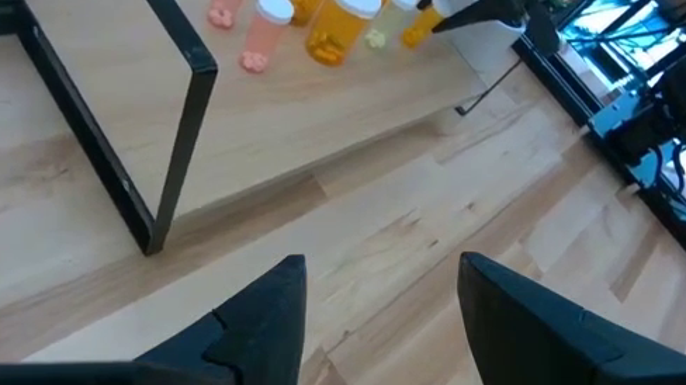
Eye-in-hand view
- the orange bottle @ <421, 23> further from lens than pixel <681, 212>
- Nope.
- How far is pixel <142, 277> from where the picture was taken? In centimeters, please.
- Pixel <142, 277> sits about 29.4 centimeters away.
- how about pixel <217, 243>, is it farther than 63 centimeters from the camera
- Nope.
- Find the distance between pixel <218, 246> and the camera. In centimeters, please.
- It's 32.9 centimeters away.
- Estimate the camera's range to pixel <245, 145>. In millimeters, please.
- The depth is 328 millimeters.
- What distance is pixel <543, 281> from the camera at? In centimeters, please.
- It's about 47.3 centimeters away.
